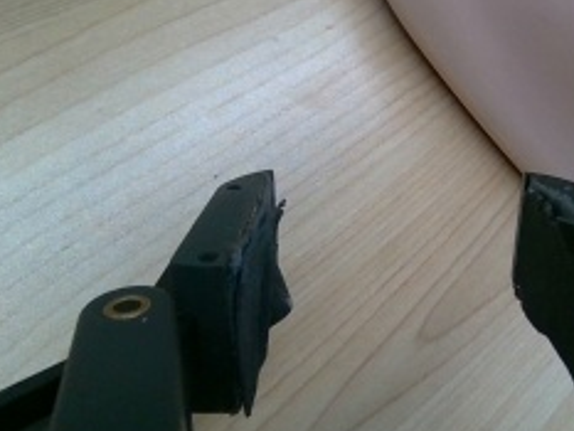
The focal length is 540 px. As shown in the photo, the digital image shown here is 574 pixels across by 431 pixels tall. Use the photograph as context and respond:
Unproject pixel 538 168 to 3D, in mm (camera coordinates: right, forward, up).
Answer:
(83, 167, 15)

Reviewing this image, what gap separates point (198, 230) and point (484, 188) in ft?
0.392

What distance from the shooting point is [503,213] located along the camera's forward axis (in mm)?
174

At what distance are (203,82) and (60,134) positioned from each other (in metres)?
0.040

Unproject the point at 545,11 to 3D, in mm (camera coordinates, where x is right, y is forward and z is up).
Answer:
(73, 143, 58)

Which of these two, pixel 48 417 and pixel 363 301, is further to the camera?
pixel 363 301

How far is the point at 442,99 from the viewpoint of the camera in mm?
179

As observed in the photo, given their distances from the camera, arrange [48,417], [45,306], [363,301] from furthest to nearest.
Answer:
[363,301]
[45,306]
[48,417]

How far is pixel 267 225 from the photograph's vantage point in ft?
0.315

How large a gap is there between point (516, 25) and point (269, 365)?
4.67 inches

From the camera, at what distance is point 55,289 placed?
0.437ft

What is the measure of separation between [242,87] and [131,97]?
0.031m

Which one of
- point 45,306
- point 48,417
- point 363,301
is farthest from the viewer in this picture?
point 363,301

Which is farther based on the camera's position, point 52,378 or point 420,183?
point 420,183

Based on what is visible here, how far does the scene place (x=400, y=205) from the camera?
0.164 m

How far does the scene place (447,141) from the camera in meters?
0.175

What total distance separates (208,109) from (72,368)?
10.3 cm

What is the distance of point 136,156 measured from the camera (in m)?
0.146

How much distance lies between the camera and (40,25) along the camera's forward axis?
14.9 centimetres

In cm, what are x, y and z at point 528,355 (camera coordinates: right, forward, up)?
(7.7, 16.3, -4.5)

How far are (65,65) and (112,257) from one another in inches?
2.10

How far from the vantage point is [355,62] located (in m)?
0.173
